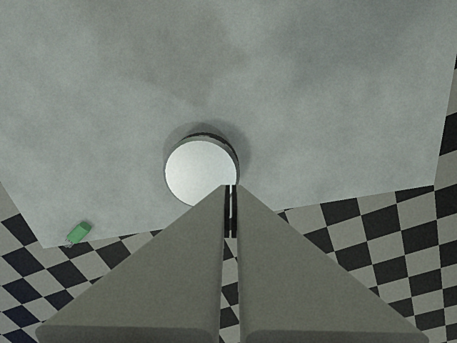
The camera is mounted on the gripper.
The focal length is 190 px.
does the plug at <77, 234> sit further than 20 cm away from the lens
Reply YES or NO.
YES

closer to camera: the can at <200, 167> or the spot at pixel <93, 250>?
The can at <200, 167> is in front.

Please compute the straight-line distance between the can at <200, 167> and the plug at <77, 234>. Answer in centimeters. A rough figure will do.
Approximately 21 cm.

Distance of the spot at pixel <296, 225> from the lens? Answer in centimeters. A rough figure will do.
I'd estimate 27 cm.

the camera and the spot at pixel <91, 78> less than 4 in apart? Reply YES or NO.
NO

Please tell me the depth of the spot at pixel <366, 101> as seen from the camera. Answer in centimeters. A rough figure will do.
Maybe 21 cm.

